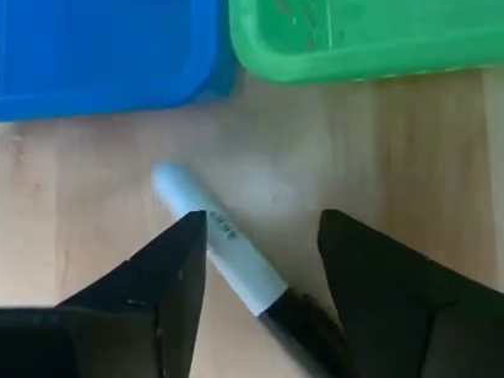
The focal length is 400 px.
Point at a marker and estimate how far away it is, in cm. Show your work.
Location: (287, 311)
Edge pixels: (235, 291), (266, 261)
Span in the image = sqrt((266 - 235)^2 + (291 - 261)^2) = 43 px
Actual span ≈ 1.2 cm
Depth = focal length * actual span / span in the image = 400 * 1.2 / 43 = 11.2 cm
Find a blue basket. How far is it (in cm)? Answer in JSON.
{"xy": [66, 26], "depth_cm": 13.4}
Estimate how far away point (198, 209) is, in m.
0.12
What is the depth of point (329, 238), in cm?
10.0
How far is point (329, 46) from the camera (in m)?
0.11
